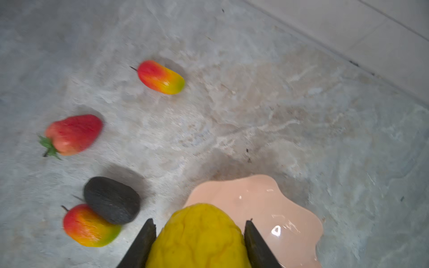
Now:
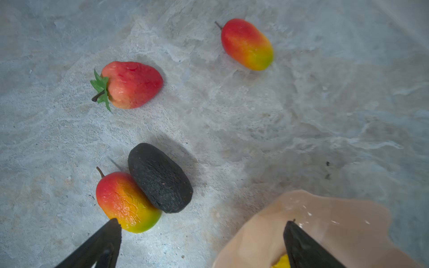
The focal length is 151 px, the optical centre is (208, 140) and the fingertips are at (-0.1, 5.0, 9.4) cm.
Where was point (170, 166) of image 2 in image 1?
[115, 190]
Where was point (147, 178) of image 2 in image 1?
[98, 204]
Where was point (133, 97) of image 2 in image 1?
[77, 145]
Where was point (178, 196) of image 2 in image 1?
[125, 210]
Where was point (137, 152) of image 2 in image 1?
[88, 186]
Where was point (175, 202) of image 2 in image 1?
[123, 215]
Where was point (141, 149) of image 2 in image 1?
[91, 183]
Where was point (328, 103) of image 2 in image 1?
[239, 103]
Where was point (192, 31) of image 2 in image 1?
[118, 74]
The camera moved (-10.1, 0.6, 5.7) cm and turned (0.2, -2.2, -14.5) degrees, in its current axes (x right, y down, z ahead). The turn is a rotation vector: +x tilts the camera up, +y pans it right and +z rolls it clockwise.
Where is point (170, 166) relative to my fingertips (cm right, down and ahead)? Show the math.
Same point in image 1: (115, 190)
Lens distortion: small
Corrected for the turn = (115, 190) rotated by (-0.2, 2.2, 14.5) degrees = (113, 166)
Parallax in x = 113 - 170 = -57 px
Pixels from centre = 113 - 208 = -95 px
Depth = (focal length * move right - pixels from centre * move ahead) / parallax = (151 * (-10.1) - (-95) * 5.7) / (-57) = (-1525.1 - (-541.5)) / (-57) = -983.6 / (-57) = 17.3 cm
Right of the camera: about -4.3 cm
Down from the camera: about 2.8 cm
Offset = (right, down, depth) - fingertips = (-4.3, 2.8, 17.3) - (-0.1, 5.0, 9.4) = (-4.2, -2.2, 7.9) cm
Between the fingers? no
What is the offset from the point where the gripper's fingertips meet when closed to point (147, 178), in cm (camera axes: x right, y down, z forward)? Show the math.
Same point in image 1: (98, 204)
Lens distortion: small
Corrected for the turn = (98, 204) rotated by (-0.2, 2.2, 14.5) degrees = (94, 175)
Parallax in x = 94 - 147 = -53 px
Pixels from centre = 94 - 208 = -114 px
Depth = (focal length * move right - pixels from centre * move ahead) / parallax = (151 * (-10.1) - (-114) * 5.7) / (-53) = (-1525.1 - (-649.8)) / (-53) = -875.3 / (-53) = 16.5 cm
Right of the camera: about -6.7 cm
Down from the camera: about 3.9 cm
Offset = (right, down, depth) - fingertips = (-6.7, 3.9, 16.5) - (-0.1, 5.0, 9.4) = (-6.6, -1.1, 7.1) cm
Between the fingers? no
